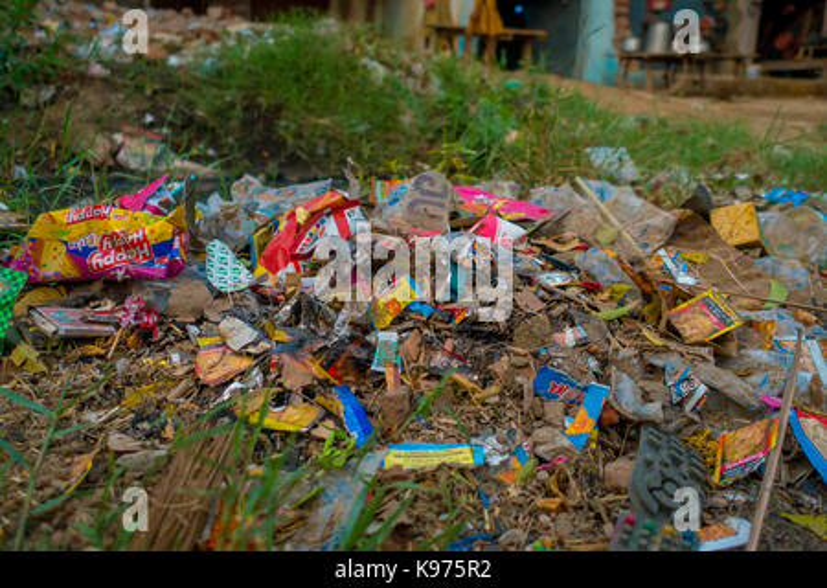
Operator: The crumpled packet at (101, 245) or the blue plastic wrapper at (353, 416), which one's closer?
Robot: The blue plastic wrapper.
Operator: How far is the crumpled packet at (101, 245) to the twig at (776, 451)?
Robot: 615 millimeters.
